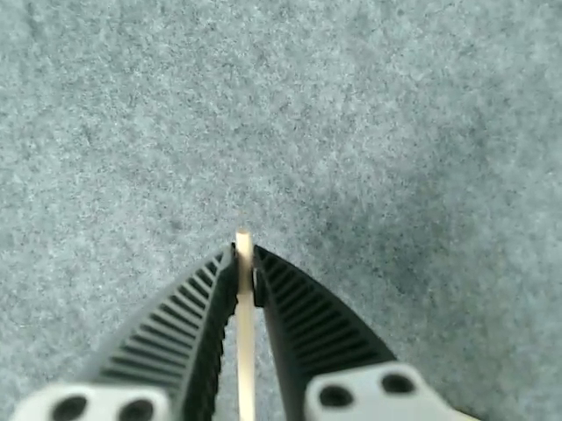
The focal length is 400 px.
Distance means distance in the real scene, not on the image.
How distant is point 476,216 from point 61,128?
207 millimetres

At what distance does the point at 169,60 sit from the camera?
18.8 cm

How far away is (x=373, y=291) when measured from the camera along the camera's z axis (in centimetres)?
20.2

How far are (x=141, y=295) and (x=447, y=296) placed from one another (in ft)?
0.507

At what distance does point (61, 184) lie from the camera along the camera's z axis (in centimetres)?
19.1

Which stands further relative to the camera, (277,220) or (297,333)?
(277,220)

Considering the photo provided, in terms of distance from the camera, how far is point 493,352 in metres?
0.208

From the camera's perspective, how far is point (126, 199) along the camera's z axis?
193mm

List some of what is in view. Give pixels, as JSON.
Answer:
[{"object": "chopstick", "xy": [246, 333]}]

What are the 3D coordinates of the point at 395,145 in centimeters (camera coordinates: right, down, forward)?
(5.7, -3.3, 19.6)

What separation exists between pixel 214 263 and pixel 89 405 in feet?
0.187

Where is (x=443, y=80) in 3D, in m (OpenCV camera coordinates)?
(0.080, -0.065, 0.195)

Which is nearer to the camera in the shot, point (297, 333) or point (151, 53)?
point (297, 333)

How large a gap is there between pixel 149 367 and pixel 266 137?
0.132 metres

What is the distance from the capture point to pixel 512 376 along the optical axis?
0.689 feet

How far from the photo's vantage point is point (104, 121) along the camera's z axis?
189mm

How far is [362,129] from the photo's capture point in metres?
0.195
